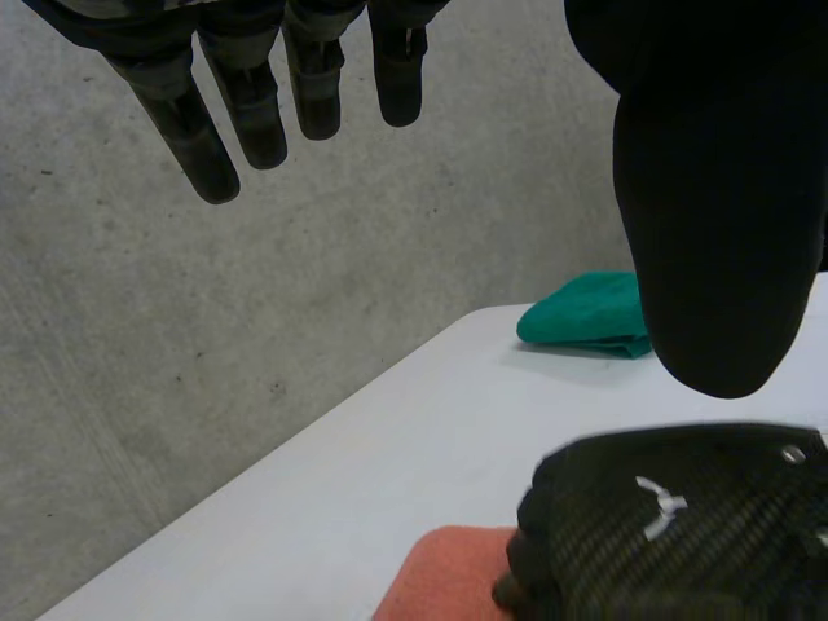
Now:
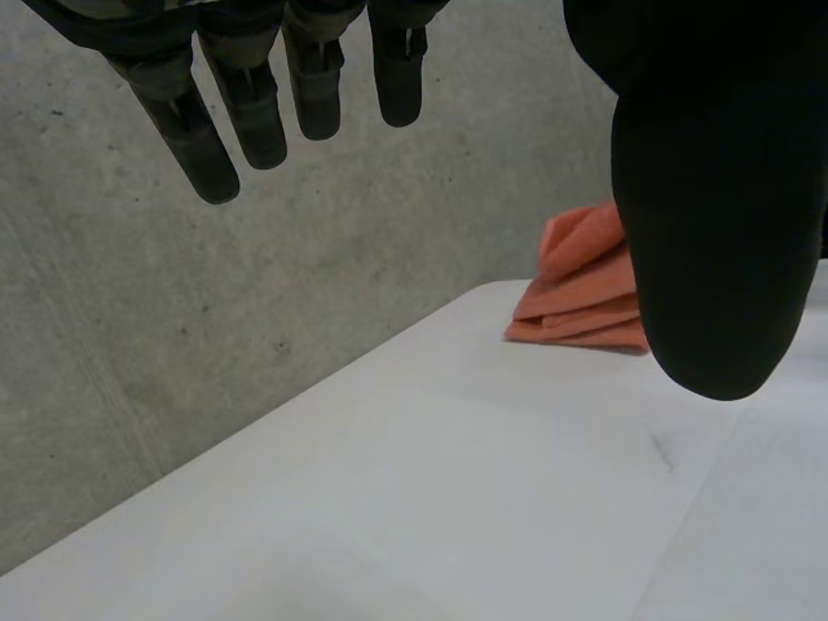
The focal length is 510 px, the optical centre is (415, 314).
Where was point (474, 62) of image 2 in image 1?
[452, 96]
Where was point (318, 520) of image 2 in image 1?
[323, 568]
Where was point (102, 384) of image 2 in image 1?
[99, 438]
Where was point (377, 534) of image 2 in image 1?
[383, 580]
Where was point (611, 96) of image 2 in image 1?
[587, 118]
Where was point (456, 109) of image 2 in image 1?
[436, 142]
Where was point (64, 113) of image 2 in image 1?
[52, 172]
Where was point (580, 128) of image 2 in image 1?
[558, 152]
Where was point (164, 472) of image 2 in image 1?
[164, 523]
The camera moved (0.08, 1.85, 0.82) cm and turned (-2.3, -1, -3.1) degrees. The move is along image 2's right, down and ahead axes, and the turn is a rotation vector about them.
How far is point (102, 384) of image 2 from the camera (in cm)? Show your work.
Same point in image 1: (99, 438)
Lens distortion: small
With the camera's turn undone = (99, 438) rotated by (2.3, 1, 3.1) degrees = (108, 399)
Parallax in y = 399 - 384 = 15 px
Pixels from centre = 399 - 314 = 85 px
Depth = (focal length * move down - pixels from centre * move ahead) / parallax = (510 * 1.85 - 85 * 0.82) / 15 = (943.5 - 69.7) / 15 = 873.8 / 15 = 58.3 cm
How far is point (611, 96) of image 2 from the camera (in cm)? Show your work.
Same point in image 1: (587, 118)
Lens distortion: small
With the camera's turn undone = (587, 118) rotated by (2.3, 1, 3.1) degrees = (611, 103)
Parallax in y = 103 - 96 = 7 px, too small to triangulate
Depth by eye: about 135.4 cm
